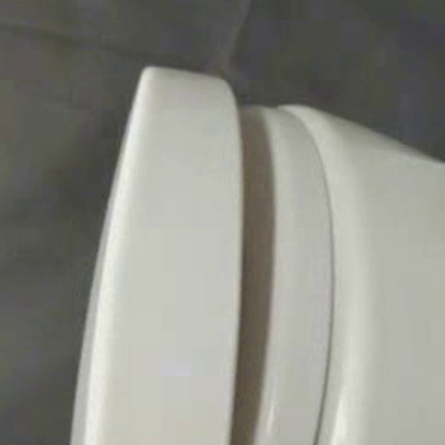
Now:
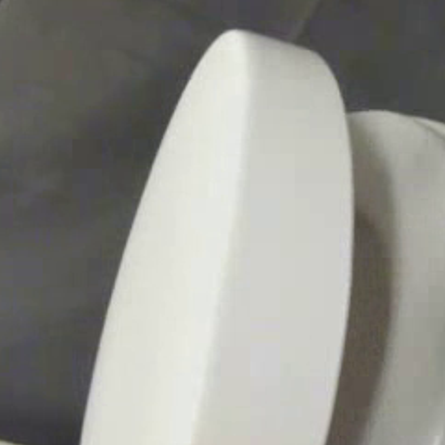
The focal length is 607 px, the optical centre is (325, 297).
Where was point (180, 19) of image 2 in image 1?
[116, 59]
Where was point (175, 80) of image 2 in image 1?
[120, 121]
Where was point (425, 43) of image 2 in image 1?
[363, 37]
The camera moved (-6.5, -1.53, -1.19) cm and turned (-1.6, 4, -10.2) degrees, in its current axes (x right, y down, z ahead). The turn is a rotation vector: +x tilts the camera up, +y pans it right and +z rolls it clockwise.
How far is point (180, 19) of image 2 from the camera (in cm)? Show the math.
In image 1: (116, 59)
Lens distortion: too large to triangulate
Depth ~ 62.4 cm
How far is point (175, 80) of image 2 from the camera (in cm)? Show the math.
In image 1: (120, 121)
Lens distortion: too large to triangulate
Depth ~ 65.1 cm
